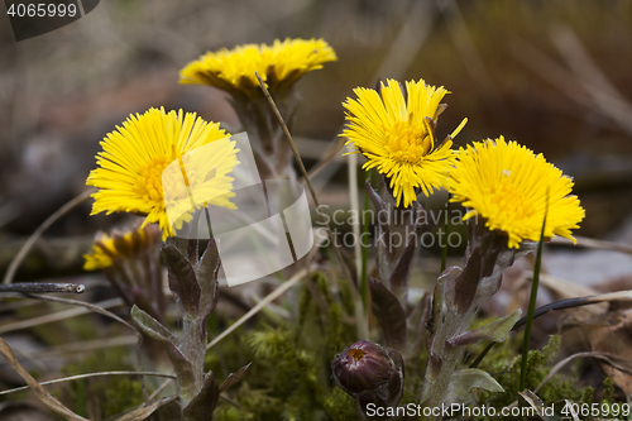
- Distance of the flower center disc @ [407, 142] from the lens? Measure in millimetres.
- The flower center disc @ [407, 142] sits about 106 millimetres away.
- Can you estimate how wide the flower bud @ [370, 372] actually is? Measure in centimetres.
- Maybe 1.2 centimetres.
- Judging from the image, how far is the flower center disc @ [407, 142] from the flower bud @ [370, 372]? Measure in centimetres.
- Somewhere around 3.8 centimetres.
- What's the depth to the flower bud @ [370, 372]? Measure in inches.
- Estimated at 4.2 inches.
